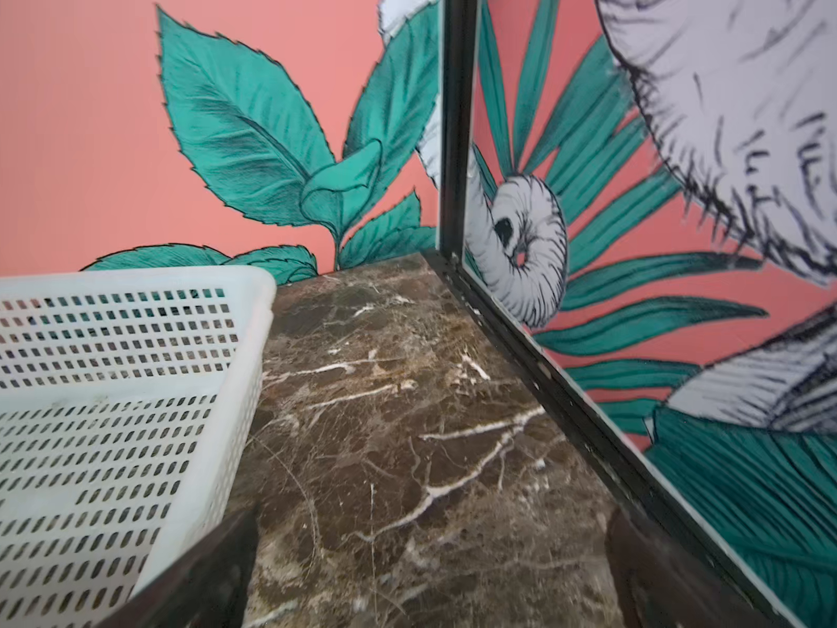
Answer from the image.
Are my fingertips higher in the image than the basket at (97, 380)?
No.
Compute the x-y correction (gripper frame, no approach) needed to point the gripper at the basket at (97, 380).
Move 0.318 meters to the left and 0.105 meters down.
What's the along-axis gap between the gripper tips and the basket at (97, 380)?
Roughly 0.208 meters ahead of the tips.
